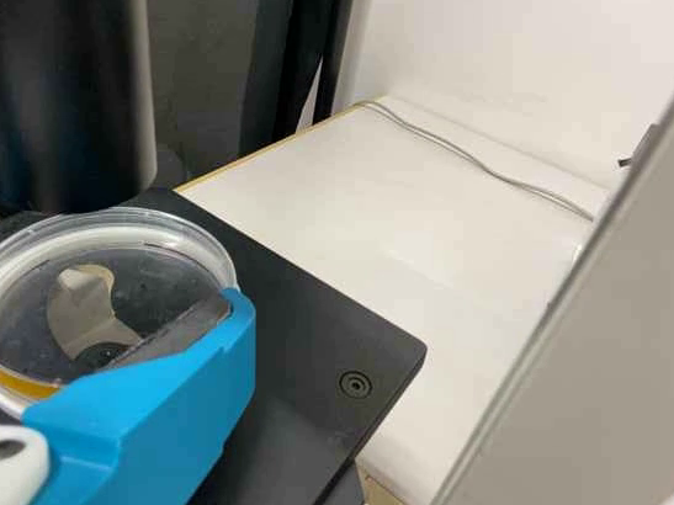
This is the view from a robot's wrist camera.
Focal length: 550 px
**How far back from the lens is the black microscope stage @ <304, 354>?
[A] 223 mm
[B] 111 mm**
A

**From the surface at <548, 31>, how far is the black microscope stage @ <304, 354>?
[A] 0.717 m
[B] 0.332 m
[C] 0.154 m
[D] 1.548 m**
A

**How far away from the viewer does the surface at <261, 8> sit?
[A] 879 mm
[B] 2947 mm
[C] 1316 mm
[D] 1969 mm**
A

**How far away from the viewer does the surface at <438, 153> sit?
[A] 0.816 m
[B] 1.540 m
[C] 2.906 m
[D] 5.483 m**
A

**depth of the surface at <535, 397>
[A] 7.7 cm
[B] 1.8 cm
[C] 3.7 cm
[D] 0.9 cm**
A

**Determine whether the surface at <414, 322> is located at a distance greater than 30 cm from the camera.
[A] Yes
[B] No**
A

